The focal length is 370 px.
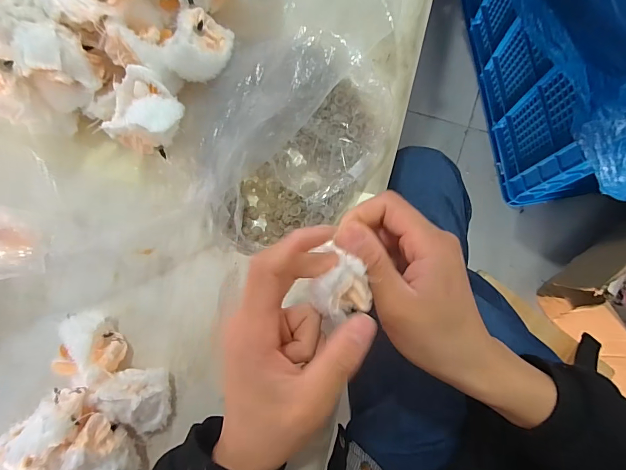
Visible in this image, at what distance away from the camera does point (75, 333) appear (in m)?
0.281

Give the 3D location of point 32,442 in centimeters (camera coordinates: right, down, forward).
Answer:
(-17.7, 13.1, 23.6)

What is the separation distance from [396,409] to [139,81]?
0.374m

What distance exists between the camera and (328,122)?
1.034ft

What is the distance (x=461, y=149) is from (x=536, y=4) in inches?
15.26

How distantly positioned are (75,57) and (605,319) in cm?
88.2

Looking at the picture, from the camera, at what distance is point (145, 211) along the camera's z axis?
0.328 m

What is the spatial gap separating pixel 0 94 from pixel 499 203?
1.015m

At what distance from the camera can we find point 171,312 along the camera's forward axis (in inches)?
12.36

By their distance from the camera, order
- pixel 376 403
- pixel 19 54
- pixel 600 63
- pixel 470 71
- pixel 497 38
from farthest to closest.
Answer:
pixel 470 71
pixel 497 38
pixel 600 63
pixel 376 403
pixel 19 54

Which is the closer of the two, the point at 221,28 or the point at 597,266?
the point at 221,28

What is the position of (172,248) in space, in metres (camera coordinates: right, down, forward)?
(-0.120, 0.012, 0.324)

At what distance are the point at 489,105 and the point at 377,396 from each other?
0.881m

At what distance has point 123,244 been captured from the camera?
1.075ft

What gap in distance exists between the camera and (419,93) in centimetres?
103.9

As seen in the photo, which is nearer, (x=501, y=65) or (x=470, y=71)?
(x=501, y=65)

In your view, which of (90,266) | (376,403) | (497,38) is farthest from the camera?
(497,38)

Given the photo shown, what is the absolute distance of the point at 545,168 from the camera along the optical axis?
2.653 feet

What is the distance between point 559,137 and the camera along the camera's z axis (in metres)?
0.749

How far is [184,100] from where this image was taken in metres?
0.316

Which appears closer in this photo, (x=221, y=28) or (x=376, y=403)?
(x=221, y=28)

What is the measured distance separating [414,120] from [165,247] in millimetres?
887

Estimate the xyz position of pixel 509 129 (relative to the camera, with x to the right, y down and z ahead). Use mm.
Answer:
(483, -259, 917)
